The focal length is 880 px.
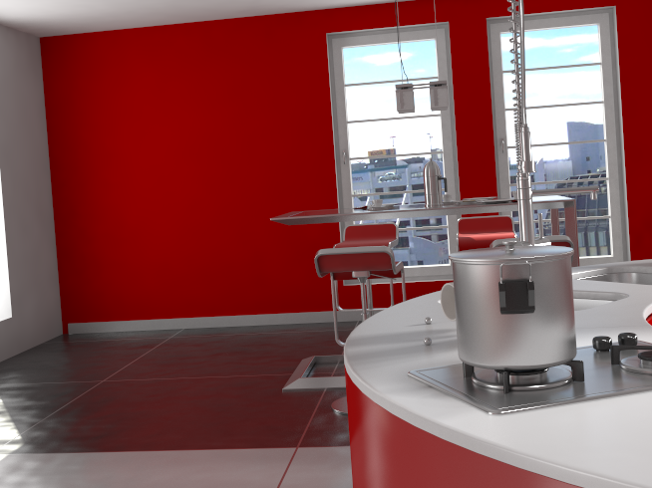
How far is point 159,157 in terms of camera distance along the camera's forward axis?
750cm

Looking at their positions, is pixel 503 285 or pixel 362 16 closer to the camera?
pixel 503 285

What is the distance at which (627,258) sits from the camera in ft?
23.7

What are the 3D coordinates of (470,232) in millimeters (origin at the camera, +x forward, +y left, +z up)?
(6293, -1018, 83)

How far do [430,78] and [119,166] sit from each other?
9.02 ft

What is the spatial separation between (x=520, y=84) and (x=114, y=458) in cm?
261

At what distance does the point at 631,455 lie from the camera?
40.3 inches

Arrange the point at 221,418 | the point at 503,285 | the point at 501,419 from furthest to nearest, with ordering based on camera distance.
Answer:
the point at 221,418 → the point at 503,285 → the point at 501,419

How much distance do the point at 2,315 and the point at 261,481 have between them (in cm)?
393

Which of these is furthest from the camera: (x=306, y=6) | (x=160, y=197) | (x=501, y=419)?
(x=160, y=197)

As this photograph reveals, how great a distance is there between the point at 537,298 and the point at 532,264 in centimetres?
5

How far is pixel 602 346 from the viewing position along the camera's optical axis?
154 centimetres

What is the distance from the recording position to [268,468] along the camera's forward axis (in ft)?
12.4

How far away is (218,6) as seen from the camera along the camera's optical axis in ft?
22.3

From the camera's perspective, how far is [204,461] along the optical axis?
3.94 m

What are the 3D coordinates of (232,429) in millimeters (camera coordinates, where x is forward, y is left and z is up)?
(4409, 462, -919)

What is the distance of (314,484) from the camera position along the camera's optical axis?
3.56 meters

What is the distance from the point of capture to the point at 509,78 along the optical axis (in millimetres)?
7225

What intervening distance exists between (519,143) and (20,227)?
17.8ft

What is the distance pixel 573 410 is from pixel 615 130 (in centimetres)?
636

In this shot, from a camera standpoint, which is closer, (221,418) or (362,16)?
(221,418)

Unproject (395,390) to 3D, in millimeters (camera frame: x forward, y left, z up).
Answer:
(1386, -107, -227)

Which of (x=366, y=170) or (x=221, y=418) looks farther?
(x=366, y=170)
